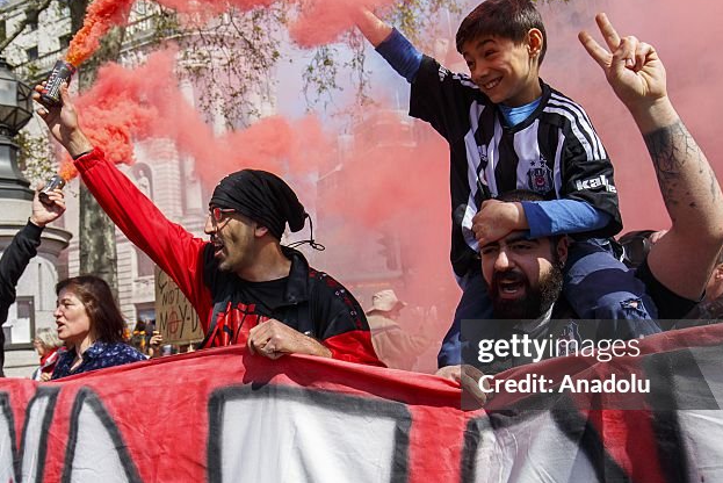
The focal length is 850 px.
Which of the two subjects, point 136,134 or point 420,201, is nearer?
point 136,134

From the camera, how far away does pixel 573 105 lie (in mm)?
2572

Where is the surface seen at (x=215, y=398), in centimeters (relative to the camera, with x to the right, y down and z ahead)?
(-42, 46, 247)

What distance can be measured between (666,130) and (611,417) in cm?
71

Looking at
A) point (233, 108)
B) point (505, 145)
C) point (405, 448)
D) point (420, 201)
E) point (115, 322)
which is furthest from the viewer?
point (233, 108)

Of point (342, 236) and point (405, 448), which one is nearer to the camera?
point (405, 448)

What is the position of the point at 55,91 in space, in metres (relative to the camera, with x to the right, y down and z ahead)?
(-1.20, -0.59, 3.32)

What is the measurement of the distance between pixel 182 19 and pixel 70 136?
3.47m

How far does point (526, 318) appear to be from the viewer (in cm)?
238

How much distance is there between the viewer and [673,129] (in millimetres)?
2089

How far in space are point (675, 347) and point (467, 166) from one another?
3.47ft

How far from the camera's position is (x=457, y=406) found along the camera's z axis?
216 cm

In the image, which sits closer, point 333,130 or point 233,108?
point 333,130

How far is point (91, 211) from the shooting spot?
10394mm

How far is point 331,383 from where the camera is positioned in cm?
232

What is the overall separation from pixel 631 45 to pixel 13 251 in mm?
2692

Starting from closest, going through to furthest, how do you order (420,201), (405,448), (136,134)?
1. (405,448)
2. (136,134)
3. (420,201)

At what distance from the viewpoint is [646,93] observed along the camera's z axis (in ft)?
6.94

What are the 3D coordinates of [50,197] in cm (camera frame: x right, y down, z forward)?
(-134, -19, 363)

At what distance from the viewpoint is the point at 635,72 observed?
2.13 meters

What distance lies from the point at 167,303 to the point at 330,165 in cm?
167

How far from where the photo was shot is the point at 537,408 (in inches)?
79.5

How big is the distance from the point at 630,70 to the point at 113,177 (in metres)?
1.97
